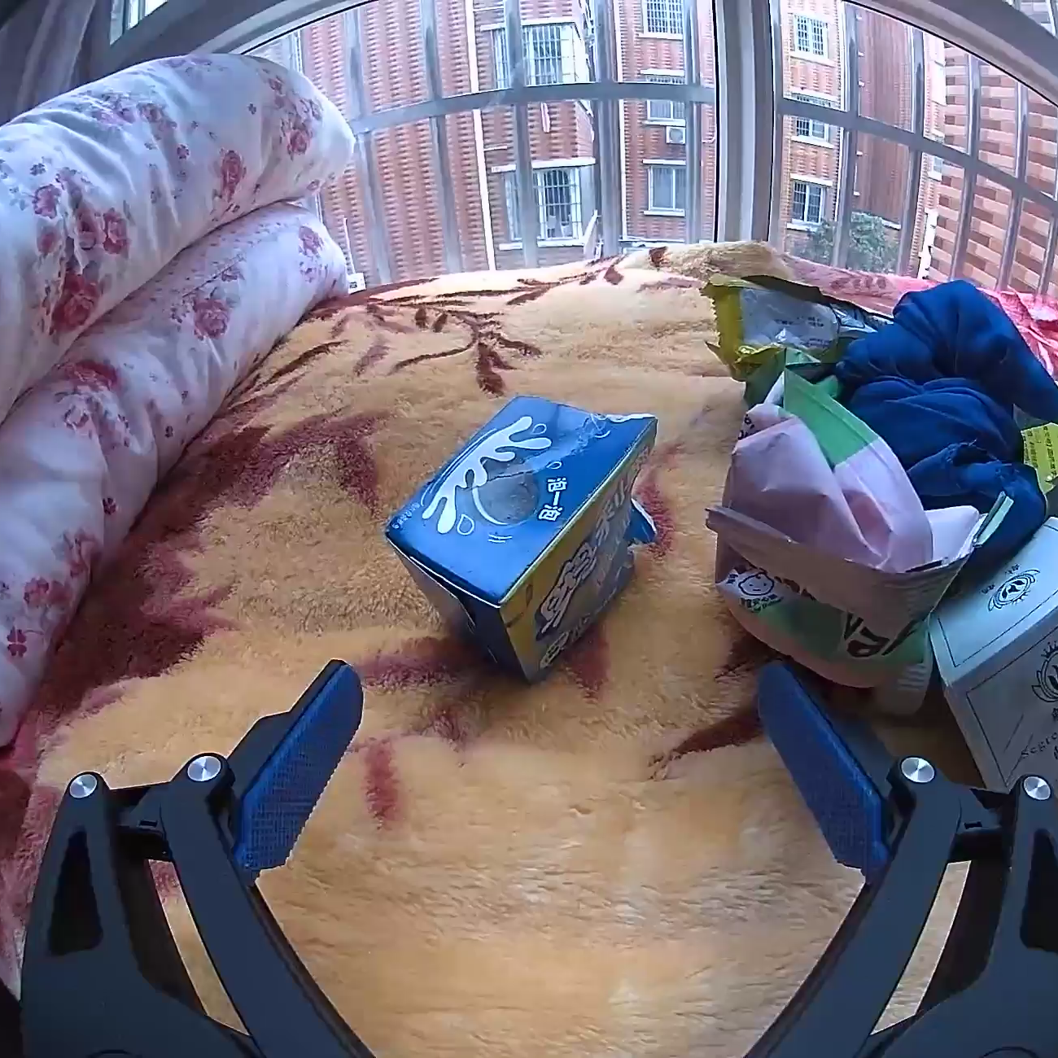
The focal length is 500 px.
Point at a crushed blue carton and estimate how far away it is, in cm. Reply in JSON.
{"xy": [531, 530], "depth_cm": 13.5}
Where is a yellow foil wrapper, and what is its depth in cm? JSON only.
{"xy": [771, 326], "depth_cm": 20.4}
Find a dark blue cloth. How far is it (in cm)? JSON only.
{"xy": [950, 408], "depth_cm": 11.8}
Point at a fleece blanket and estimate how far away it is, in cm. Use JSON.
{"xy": [560, 896], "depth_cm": 9.3}
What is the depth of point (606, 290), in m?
0.399
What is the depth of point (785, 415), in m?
0.108
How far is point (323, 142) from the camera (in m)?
0.334
